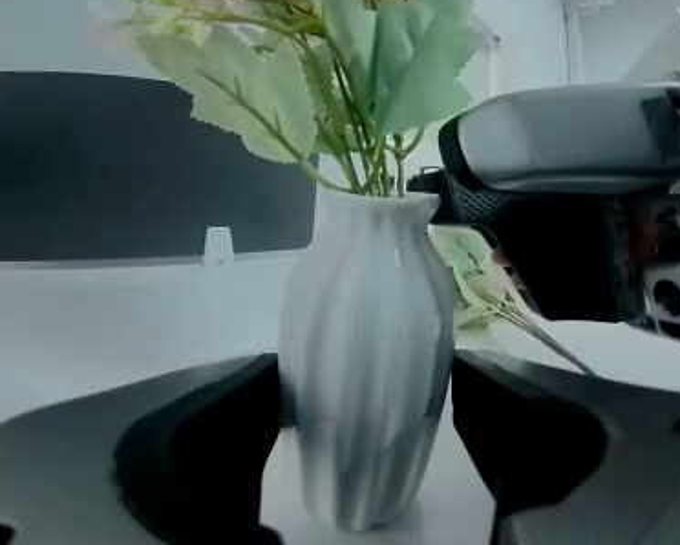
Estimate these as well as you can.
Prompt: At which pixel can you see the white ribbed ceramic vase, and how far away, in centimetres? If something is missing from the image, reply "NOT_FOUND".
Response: <366, 379>, 7.2 centimetres

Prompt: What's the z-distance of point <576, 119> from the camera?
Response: 5.3 centimetres

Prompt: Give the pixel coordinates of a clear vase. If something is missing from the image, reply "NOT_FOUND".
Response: NOT_FOUND

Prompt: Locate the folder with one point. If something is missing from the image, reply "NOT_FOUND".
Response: NOT_FOUND

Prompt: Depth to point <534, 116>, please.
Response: 5.8 centimetres

